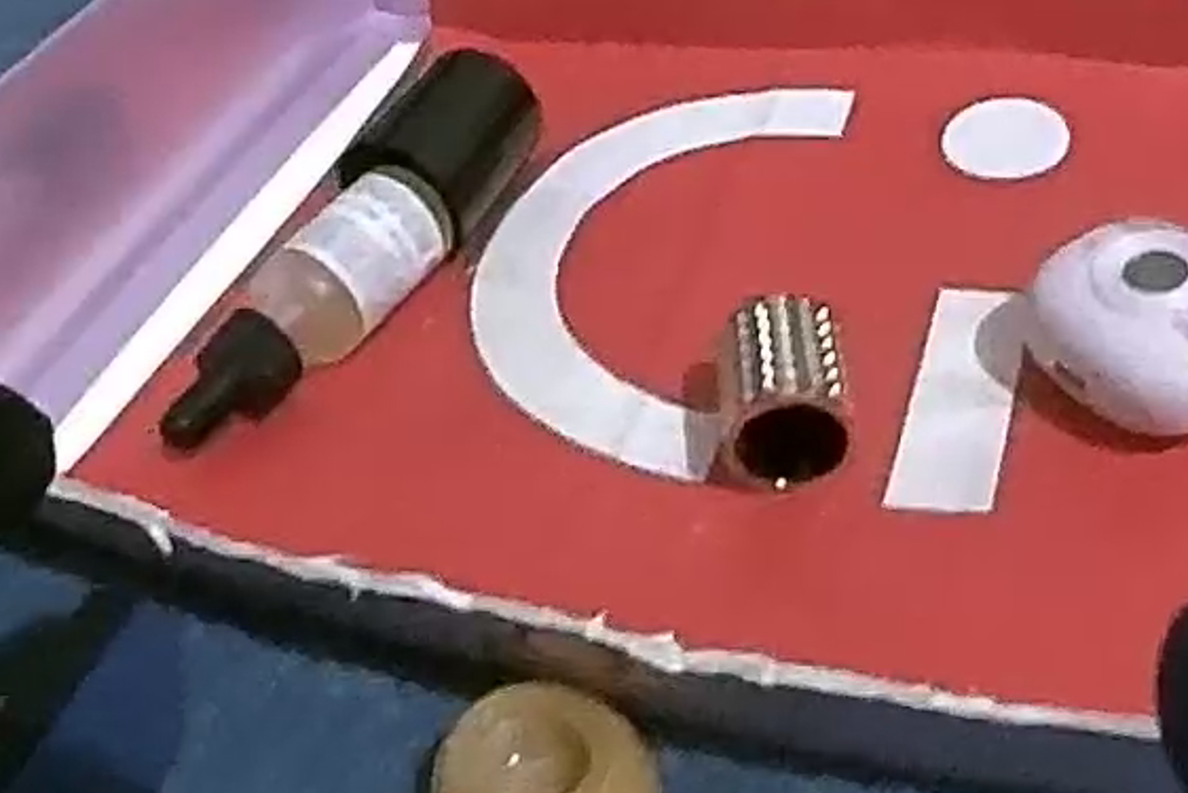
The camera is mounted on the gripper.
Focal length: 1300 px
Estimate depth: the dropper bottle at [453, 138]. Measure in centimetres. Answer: Somewhere near 30.4 centimetres.
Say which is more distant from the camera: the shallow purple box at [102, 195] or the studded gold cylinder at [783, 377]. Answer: The shallow purple box sits farther back.
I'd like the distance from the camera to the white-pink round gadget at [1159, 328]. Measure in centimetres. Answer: Roughly 22.8 centimetres from the viewpoint.
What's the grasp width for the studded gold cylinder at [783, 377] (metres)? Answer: I'd estimate 0.024 metres.
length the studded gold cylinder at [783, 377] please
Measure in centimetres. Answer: Looks like 3.7 centimetres.
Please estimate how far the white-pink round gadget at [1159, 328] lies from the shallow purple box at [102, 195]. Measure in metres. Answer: It's about 0.255 metres.
